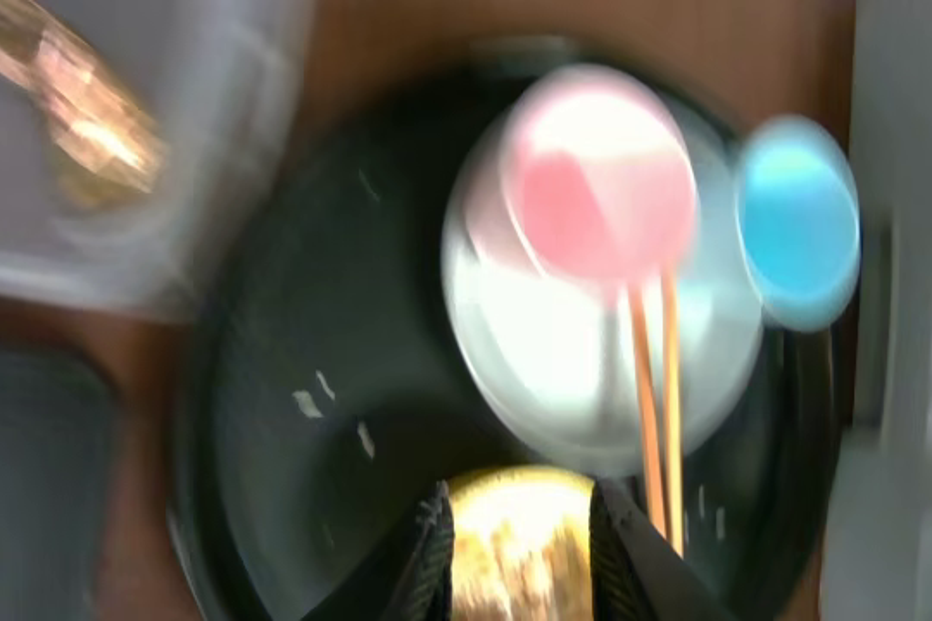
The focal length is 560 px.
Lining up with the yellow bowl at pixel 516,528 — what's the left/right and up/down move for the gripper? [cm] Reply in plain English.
0 centimeters to the left and 13 centimeters down.
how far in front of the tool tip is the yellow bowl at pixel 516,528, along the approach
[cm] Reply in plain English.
Estimated 12 centimeters.
